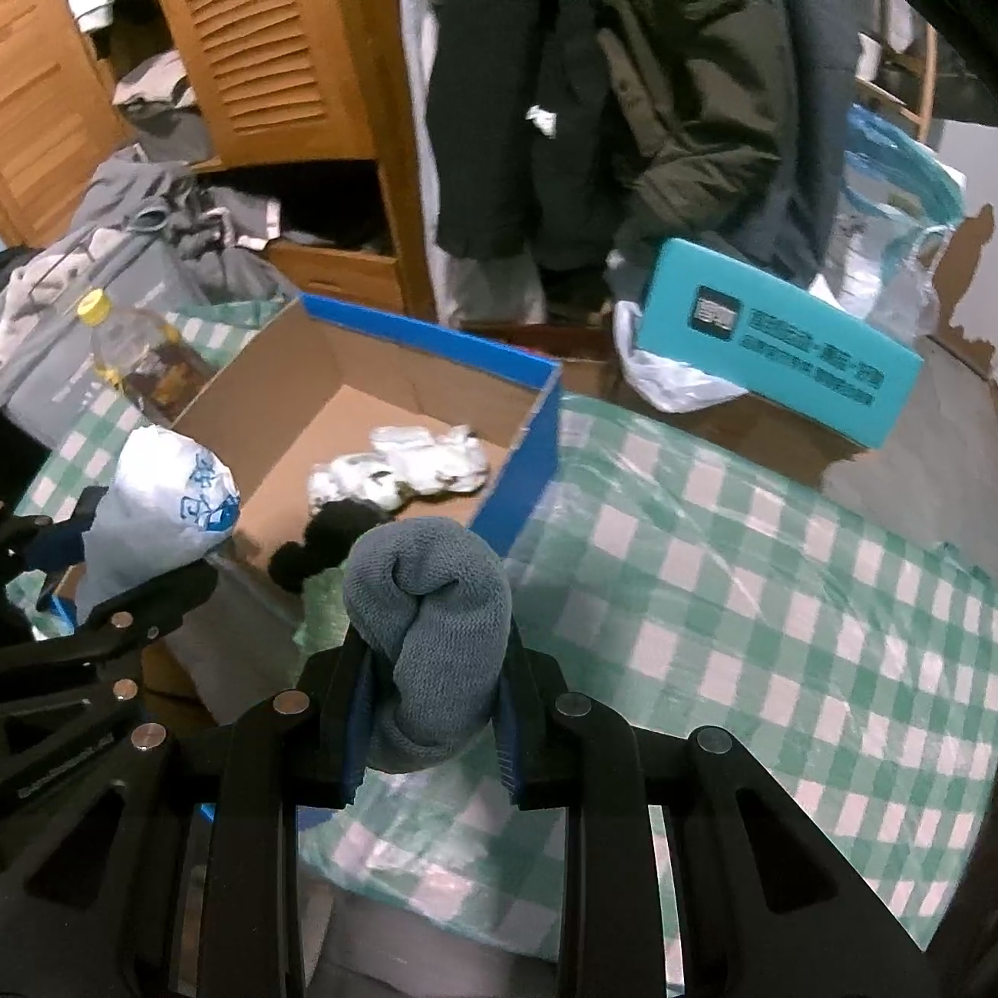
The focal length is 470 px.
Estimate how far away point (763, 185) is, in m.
0.30
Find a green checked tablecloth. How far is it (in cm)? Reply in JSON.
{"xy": [722, 615], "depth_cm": 29.3}
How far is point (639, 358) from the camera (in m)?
0.48
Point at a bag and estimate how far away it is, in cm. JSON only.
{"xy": [162, 507], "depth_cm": 13.9}
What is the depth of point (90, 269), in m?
0.45
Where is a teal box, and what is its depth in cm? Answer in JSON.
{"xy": [776, 346], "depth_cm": 38.5}
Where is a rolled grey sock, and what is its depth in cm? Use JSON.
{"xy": [431, 615], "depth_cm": 9.6}
